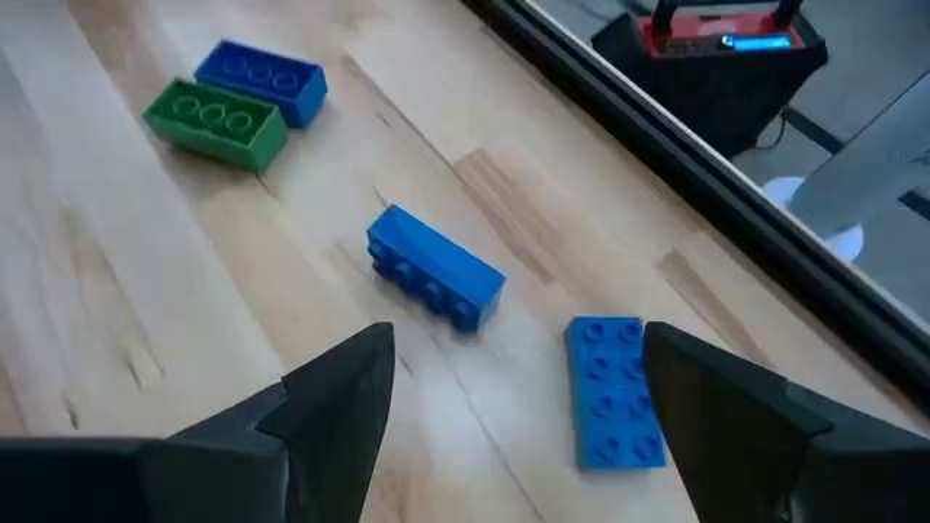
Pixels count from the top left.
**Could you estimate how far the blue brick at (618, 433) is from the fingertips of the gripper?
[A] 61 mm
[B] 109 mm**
[B]

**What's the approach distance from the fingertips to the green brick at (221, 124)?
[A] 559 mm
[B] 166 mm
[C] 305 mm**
[B]

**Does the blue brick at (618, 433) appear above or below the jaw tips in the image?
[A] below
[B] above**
[A]

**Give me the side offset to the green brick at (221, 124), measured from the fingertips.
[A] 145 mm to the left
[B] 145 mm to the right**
[A]

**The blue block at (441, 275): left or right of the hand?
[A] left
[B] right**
[A]

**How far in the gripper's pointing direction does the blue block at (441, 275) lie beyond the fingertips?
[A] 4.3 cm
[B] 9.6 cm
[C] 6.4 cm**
[B]

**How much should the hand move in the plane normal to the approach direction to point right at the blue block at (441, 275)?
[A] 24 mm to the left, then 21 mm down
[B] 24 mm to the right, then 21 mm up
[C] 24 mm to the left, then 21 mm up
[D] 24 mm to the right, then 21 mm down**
[A]

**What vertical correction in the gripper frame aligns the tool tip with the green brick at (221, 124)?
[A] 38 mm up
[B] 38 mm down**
[A]

